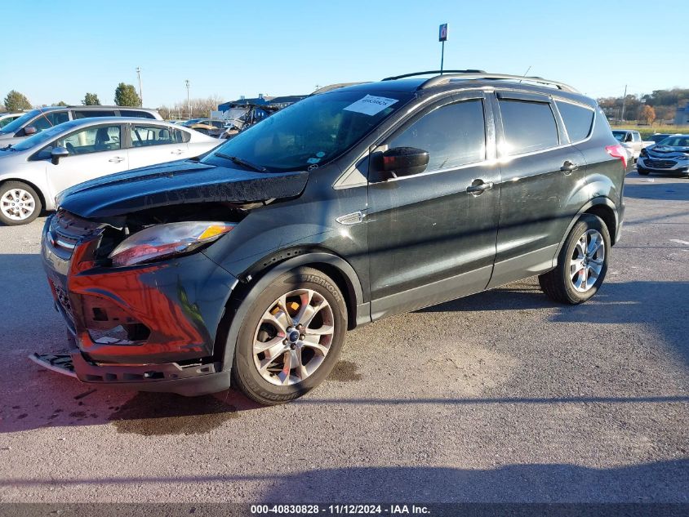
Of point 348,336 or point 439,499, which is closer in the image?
point 439,499

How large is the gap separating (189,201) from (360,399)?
155 cm

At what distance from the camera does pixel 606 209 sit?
4.97m

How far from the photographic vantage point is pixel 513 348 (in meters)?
4.05

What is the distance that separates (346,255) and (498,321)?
1.91 metres

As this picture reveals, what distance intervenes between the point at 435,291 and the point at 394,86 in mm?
1534

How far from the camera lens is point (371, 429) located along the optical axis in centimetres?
297

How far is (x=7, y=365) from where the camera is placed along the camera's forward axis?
3.62 metres

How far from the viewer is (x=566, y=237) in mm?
4673

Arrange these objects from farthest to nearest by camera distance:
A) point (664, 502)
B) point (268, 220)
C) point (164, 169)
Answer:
1. point (164, 169)
2. point (268, 220)
3. point (664, 502)

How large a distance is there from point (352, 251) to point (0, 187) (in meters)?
7.17

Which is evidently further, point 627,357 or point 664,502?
point 627,357

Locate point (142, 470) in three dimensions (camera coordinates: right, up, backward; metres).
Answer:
(-0.98, -1.03, -2.61)

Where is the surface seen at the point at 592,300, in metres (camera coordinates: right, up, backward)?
(2.37, -0.40, -5.15)

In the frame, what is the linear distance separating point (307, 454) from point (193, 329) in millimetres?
868

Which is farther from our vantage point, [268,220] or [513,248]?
[513,248]

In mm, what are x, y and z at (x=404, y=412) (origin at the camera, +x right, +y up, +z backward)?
(350, -897, -3141)

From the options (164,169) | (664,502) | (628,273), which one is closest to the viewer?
(664,502)

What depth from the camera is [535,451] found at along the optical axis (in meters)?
2.77

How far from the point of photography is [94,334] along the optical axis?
9.36 feet

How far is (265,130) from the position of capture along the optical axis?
4.26 m

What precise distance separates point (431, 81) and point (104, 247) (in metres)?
2.49

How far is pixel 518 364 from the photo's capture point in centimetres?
378
